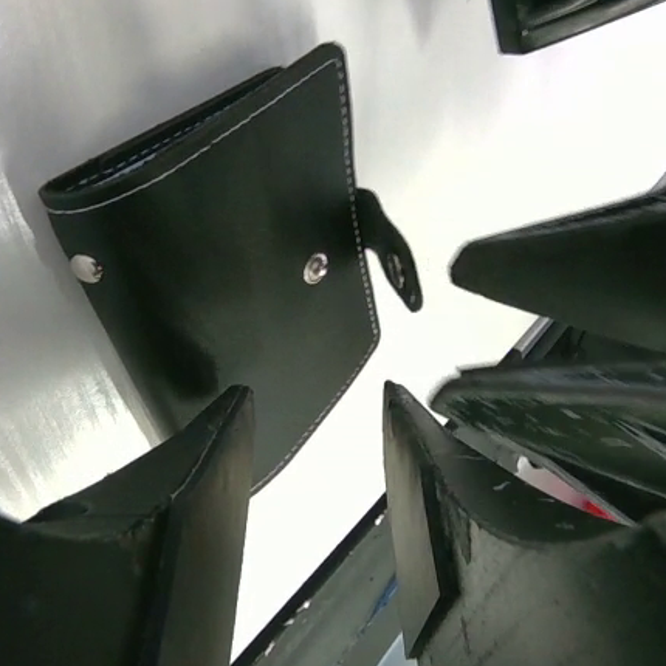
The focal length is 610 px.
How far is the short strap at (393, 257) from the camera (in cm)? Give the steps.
Physical size ≈ 3.5 cm
Opposite edges: (355, 197), (422, 301)
Apparent size = sqrt((422 - 355)^2 + (301 - 197)^2) = 124 px
Distance = focal length * physical size / apparent size = 610 * 3.5 / 124 = 17.2 cm
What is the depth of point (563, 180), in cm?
34.1
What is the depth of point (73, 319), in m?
0.130
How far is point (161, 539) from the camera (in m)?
0.067
